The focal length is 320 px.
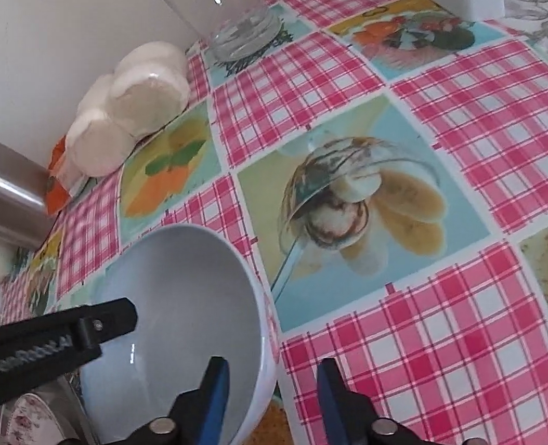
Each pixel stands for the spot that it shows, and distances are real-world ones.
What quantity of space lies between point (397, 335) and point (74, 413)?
164 millimetres

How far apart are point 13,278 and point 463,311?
614mm

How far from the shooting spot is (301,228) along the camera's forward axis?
6.79 inches

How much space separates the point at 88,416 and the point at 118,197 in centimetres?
21.8

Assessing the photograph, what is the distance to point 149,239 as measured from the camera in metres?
0.148

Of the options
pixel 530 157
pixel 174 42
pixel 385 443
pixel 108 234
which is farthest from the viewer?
pixel 174 42

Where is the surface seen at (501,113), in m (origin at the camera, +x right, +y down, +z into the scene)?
(0.130, -0.071, 0.144)

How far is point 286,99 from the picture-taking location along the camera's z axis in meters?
0.226

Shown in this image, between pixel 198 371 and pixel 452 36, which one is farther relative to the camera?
pixel 452 36

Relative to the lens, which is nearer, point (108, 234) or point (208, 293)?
point (208, 293)

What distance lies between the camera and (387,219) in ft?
0.495

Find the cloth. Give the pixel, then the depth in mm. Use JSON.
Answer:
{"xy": [445, 331], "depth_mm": 115}

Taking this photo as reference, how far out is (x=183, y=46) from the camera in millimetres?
415

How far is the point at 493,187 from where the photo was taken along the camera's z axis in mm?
131

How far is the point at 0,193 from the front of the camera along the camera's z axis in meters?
0.311

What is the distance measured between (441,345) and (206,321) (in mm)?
107

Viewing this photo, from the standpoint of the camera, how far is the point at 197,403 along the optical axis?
7.8cm

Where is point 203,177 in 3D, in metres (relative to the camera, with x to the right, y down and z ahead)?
(-0.051, -0.034, 0.231)
